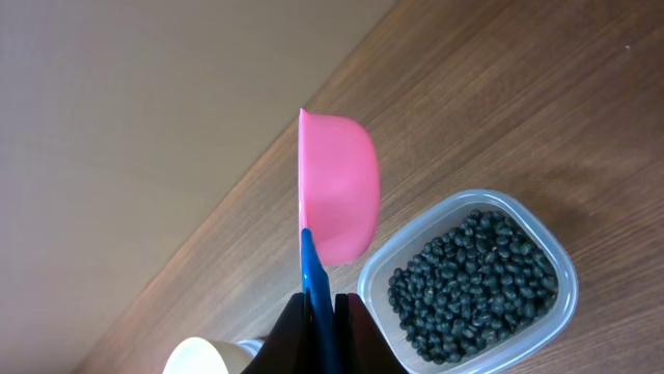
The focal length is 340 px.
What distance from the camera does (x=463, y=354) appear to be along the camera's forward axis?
0.267m

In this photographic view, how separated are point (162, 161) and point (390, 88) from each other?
350 mm

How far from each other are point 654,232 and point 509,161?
11.5 cm

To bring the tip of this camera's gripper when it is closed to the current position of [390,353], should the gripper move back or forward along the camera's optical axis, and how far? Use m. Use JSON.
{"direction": "back", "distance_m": 0.033}

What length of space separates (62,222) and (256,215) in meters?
0.299

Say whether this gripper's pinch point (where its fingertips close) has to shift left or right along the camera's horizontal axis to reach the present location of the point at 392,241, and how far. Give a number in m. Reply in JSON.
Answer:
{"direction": "right", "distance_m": 0.056}

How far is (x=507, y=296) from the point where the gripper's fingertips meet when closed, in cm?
20.1

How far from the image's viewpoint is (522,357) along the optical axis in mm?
224

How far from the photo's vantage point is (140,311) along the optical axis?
0.736 metres

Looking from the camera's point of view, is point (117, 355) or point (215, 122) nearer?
point (215, 122)

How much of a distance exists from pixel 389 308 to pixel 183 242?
1.638ft

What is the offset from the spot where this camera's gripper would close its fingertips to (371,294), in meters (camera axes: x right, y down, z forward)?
(0.040, 0.064, 0.212)

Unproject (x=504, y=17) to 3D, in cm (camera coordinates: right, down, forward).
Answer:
(18.8, -18.1, 35.6)

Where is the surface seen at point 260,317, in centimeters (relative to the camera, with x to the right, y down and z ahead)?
(-9.8, 19.0, 48.9)

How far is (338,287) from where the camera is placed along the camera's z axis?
1.356ft

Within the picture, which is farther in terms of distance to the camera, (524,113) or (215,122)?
(215,122)

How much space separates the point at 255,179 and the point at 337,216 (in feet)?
1.502

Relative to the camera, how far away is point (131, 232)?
596mm

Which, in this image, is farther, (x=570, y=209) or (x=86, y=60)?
(x=86, y=60)

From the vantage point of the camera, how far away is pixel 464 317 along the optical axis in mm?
267

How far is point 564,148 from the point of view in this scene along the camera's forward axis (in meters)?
0.293

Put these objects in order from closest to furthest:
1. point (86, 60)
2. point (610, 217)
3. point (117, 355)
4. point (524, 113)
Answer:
point (610, 217) < point (524, 113) < point (86, 60) < point (117, 355)

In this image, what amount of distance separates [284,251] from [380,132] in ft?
0.710

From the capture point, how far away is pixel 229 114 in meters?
0.490

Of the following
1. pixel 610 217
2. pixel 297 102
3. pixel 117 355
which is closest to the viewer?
pixel 610 217

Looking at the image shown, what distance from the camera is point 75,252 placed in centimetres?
57.9

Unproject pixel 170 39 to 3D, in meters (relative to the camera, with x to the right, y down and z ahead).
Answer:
(-0.180, -0.167, 0.381)
